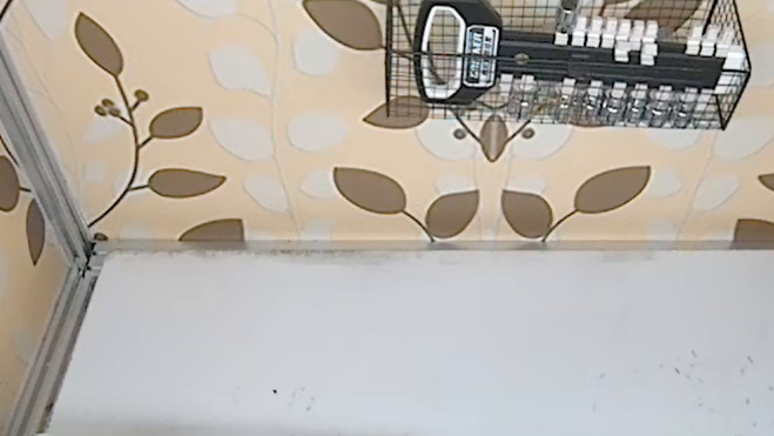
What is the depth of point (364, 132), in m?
1.114
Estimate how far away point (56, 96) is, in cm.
108.8
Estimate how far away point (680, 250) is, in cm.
122.9
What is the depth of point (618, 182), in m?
1.176
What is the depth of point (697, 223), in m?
1.229
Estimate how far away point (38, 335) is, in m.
1.188
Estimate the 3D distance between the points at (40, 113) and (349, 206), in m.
0.411
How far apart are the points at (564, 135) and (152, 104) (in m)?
0.526
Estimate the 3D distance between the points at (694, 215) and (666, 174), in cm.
8.7
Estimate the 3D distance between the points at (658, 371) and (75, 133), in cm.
81.5
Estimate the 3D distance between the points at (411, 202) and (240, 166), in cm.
23.8
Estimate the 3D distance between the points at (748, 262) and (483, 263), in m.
0.375
